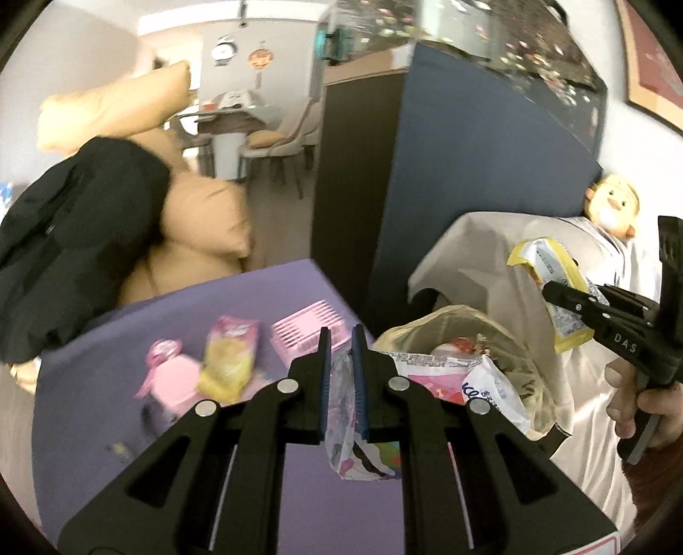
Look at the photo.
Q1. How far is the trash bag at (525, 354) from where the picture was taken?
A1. 317 mm

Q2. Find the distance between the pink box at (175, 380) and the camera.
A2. 216 mm

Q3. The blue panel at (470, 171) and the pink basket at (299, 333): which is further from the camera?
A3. the blue panel

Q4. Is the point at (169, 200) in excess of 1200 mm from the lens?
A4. no

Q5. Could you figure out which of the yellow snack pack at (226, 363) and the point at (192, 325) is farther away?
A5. the point at (192, 325)

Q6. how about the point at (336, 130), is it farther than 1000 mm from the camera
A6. no

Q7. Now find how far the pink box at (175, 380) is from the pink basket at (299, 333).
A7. 148 mm

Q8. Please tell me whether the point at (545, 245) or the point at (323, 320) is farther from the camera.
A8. the point at (323, 320)

